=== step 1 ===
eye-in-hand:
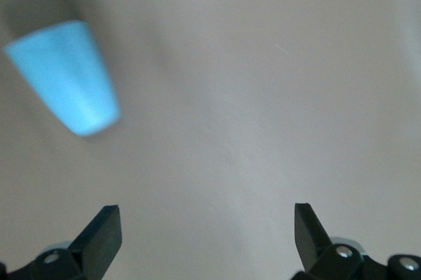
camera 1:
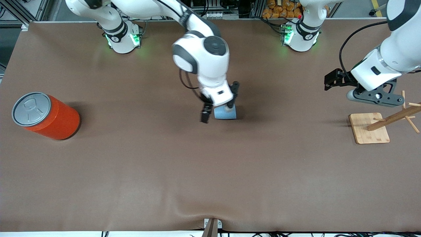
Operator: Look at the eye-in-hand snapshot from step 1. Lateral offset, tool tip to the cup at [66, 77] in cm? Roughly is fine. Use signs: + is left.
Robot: +14
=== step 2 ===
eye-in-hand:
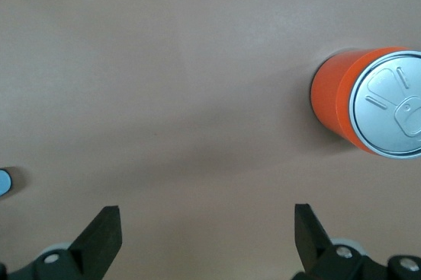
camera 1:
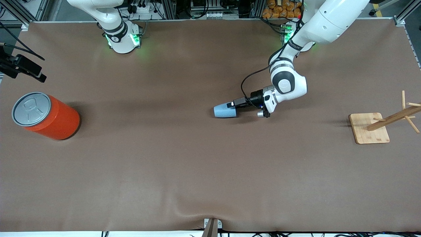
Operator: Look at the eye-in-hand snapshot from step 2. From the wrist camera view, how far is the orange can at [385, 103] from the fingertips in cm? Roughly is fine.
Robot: 38
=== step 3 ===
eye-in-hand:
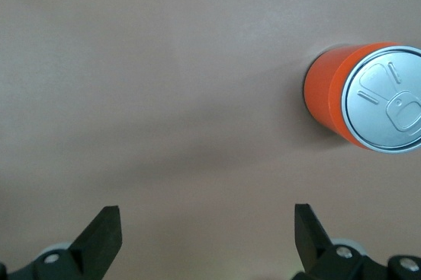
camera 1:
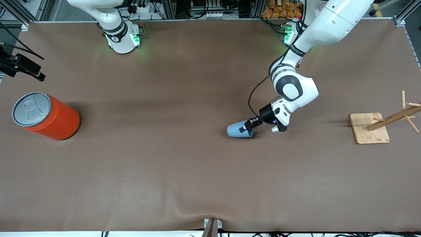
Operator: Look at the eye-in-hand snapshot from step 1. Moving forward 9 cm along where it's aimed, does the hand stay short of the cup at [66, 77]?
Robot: yes
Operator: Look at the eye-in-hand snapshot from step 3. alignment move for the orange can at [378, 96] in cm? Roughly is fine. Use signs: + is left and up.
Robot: -24, +3
